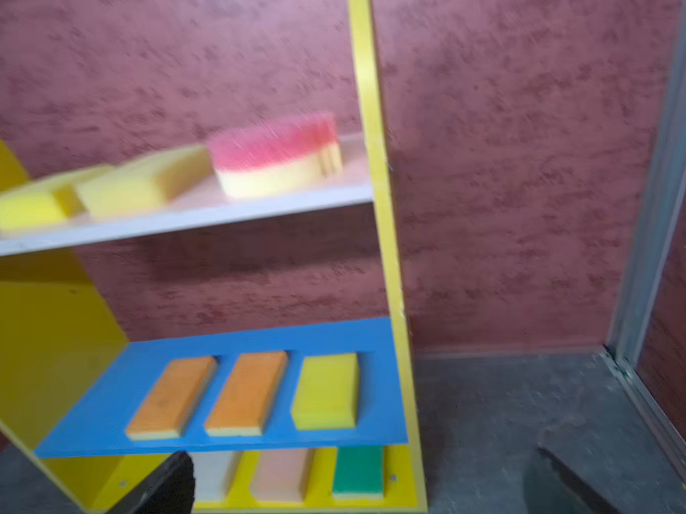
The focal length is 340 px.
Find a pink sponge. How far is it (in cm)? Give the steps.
Pixel: (270, 158)
Endpoints: (215, 169), (338, 144)
Span in the image = √((338 − 215)² + (169 − 144)²) = 126 px
Real span ≈ 9.7 cm
Depth = focal length × real span ÷ span in the image = 340 × 9.7 ÷ 126 = 26.2 cm
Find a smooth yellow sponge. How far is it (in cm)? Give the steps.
Pixel: (327, 389)
Endpoints: (325, 356), (325, 429)
Span in the image = 429 − 356 = 73 px
Real span ≈ 8.2 cm
Depth = focal length × real span ÷ span in the image = 340 × 8.2 ÷ 73 = 38.2 cm
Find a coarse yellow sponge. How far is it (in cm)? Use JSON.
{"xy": [152, 179], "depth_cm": 27.1}
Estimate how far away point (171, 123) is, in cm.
52.5
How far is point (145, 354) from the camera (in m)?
0.564
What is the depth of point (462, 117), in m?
0.466
